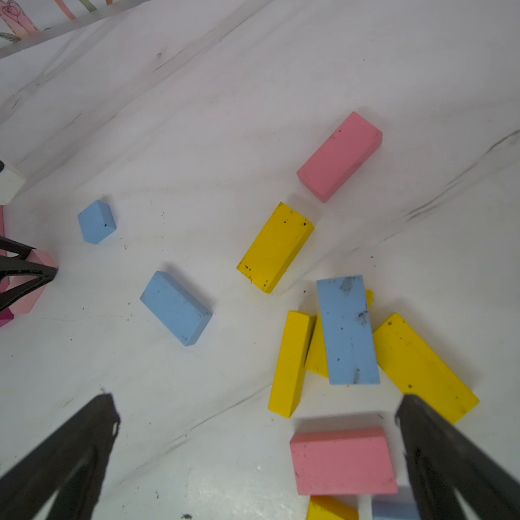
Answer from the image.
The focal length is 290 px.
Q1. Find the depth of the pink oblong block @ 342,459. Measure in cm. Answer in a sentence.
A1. The depth of the pink oblong block @ 342,459 is 18.1 cm.

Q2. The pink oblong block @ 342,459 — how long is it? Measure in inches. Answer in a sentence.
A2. The longest visible dimension of the pink oblong block @ 342,459 is 2.3 in.

